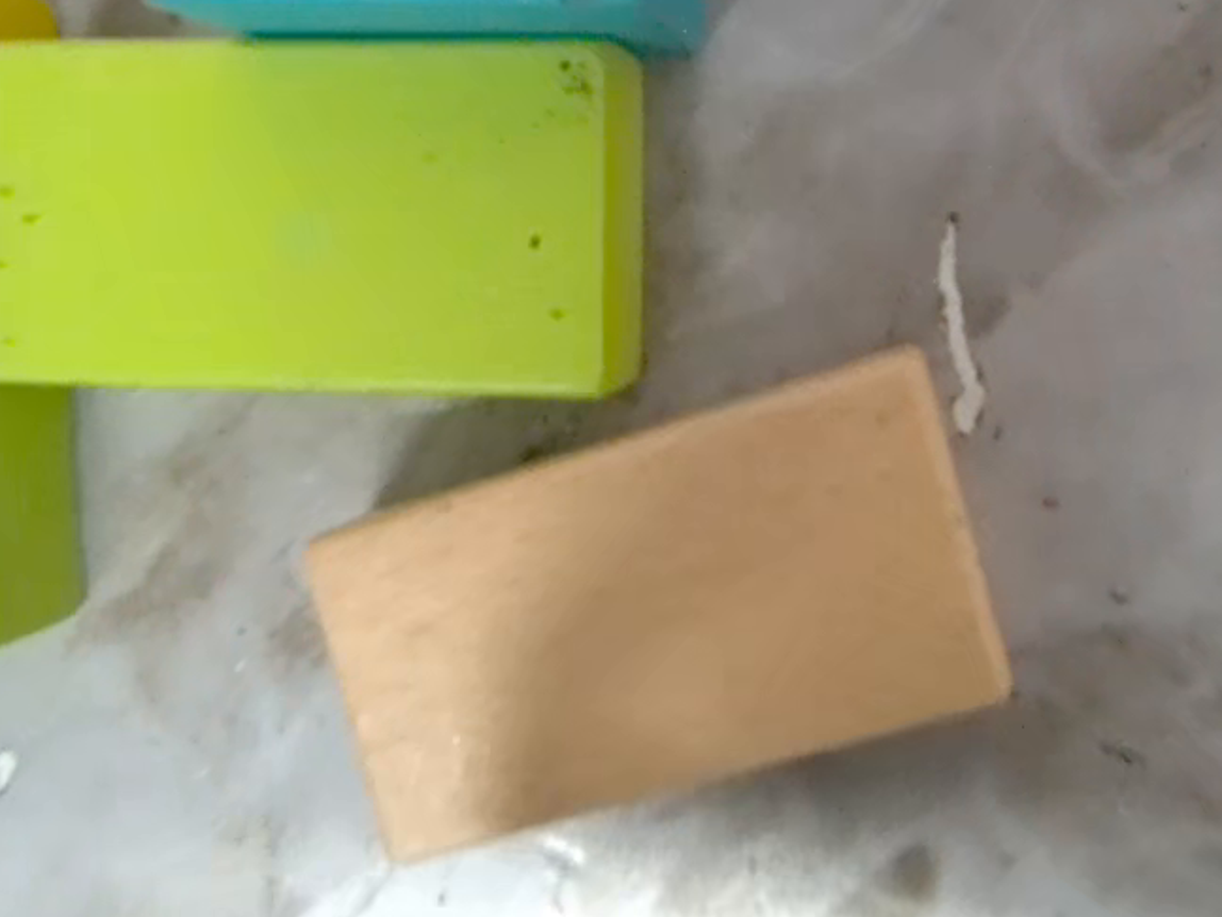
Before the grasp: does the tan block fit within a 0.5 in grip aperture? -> no
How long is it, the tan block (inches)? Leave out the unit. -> 2.3
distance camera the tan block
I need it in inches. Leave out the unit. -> 4.4
